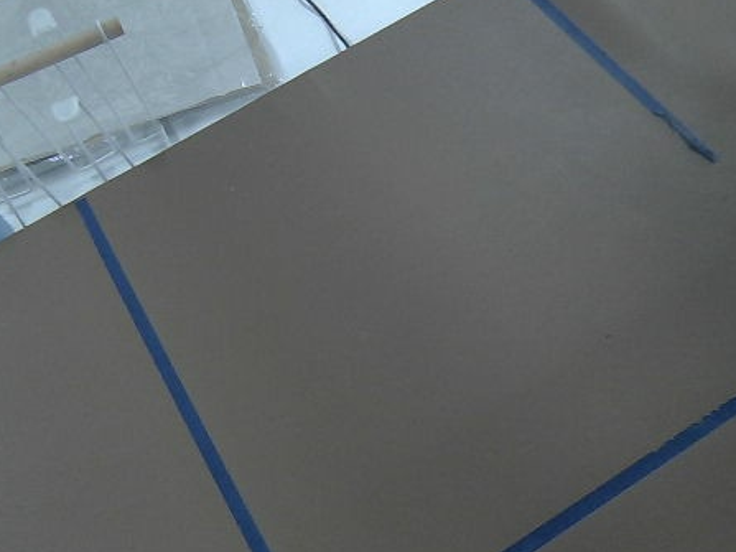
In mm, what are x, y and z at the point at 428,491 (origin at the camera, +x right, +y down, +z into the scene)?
(38, 134, 467)

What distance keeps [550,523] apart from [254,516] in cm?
18.2

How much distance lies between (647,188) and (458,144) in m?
0.141

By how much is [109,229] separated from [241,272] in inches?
4.54

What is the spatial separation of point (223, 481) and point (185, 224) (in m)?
0.203

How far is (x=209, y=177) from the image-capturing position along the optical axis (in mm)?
603

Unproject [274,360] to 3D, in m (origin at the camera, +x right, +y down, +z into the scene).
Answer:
(-0.064, 0.058, 0.522)

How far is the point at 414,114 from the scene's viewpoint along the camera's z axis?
1.995ft

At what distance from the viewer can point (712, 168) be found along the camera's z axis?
1.815 ft

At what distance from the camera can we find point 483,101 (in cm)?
60.6

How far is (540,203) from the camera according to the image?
0.556 metres

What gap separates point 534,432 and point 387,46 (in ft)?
1.124

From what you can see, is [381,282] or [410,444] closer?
[410,444]

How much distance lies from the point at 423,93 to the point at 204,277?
22.6 centimetres

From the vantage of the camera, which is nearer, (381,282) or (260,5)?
(381,282)

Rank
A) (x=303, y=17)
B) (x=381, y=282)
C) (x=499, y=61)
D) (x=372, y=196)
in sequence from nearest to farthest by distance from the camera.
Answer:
1. (x=381, y=282)
2. (x=372, y=196)
3. (x=499, y=61)
4. (x=303, y=17)

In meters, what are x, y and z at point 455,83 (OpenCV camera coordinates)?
(0.069, -0.152, 0.618)

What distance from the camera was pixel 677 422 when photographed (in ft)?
1.542

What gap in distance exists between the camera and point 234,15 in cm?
81.9

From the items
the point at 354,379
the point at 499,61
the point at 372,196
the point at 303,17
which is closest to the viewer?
the point at 354,379

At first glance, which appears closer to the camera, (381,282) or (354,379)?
(354,379)

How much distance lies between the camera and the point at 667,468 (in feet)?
1.501

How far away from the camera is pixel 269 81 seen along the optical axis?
30.22 inches
